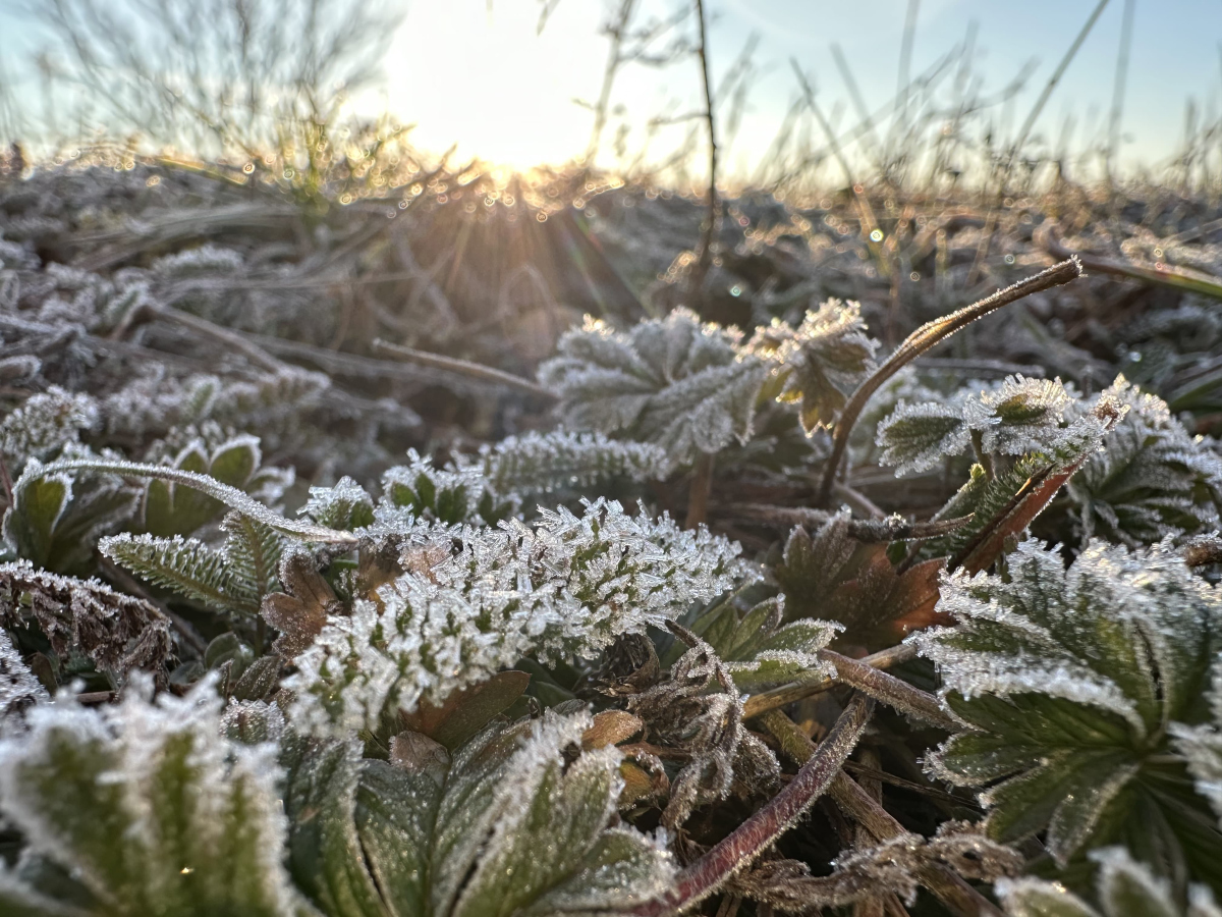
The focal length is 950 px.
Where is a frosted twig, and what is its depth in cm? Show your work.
Position in the image: (207, 488)
Edges: (29, 469), (355, 539)
Apparent span = √((355 − 29)² + (539 − 469)²) = 333 px
True span ≈ 4.7 cm
Distance = focal length × true span ÷ apparent span = 950 × 4.7 ÷ 333 = 13.4 cm
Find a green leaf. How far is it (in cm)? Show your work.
Position in the image: (659, 383)
Edges: (539, 371), (757, 395)
Apparent span = √((757 − 539)² + (395 − 371)²) = 219 px
True span ≈ 4.4 cm
Distance = focal length × true span ÷ apparent span = 950 × 4.4 ÷ 219 = 19.1 cm
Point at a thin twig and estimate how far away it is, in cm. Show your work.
Position in the image: (924, 346)
Edges: (817, 500), (1073, 258)
Apparent span = √((1073 − 817)² + (500 − 258)²) = 352 px
True span ≈ 5.4 cm
Distance = focal length × true span ÷ apparent span = 950 × 5.4 ÷ 352 = 14.6 cm
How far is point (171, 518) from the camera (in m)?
0.16
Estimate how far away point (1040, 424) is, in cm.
13.4
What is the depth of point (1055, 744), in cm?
10.7
